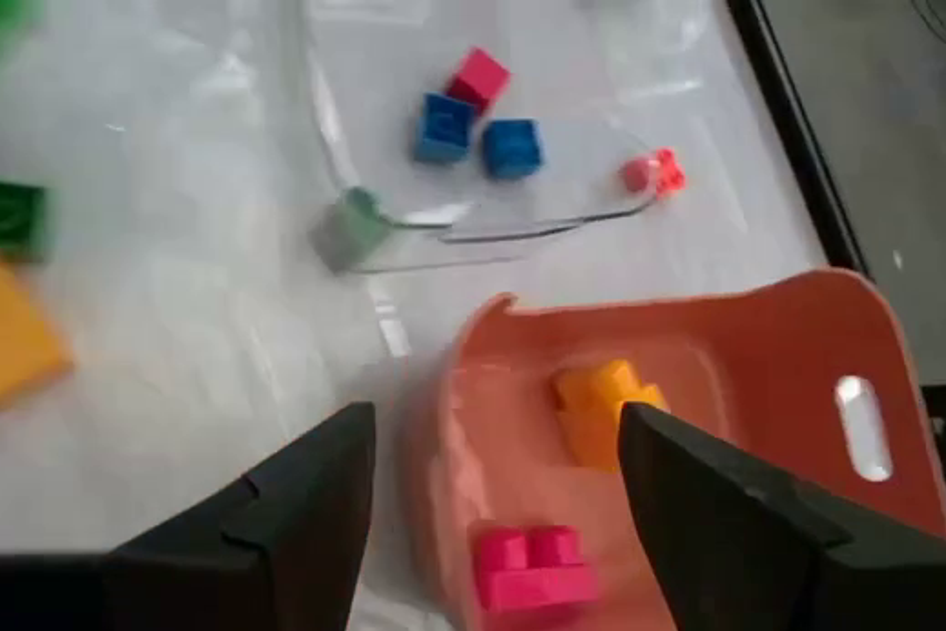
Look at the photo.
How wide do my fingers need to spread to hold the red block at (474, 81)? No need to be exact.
approx. 3 centimeters

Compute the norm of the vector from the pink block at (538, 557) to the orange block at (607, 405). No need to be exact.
approx. 10 centimeters

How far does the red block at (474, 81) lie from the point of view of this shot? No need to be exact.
approx. 36 centimeters

